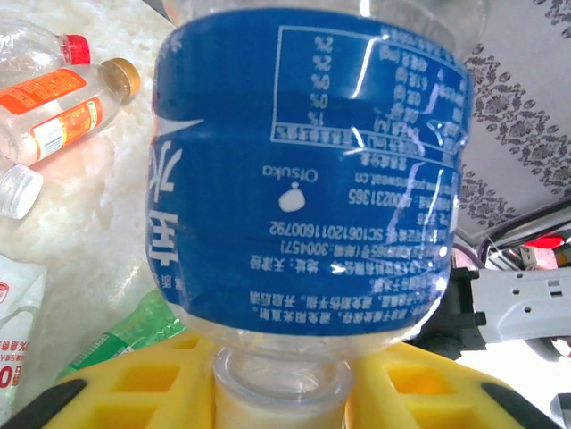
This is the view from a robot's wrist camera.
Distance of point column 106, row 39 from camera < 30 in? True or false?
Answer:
True.
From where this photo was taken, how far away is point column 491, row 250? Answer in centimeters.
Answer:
Approx. 70.1 cm.
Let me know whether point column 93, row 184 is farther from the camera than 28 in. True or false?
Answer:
False.
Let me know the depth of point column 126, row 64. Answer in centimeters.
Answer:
Approx. 37.0 cm.
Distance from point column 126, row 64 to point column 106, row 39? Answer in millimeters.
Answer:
Approx. 91 mm.
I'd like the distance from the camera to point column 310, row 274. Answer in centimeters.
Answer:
Approx. 5.7 cm.
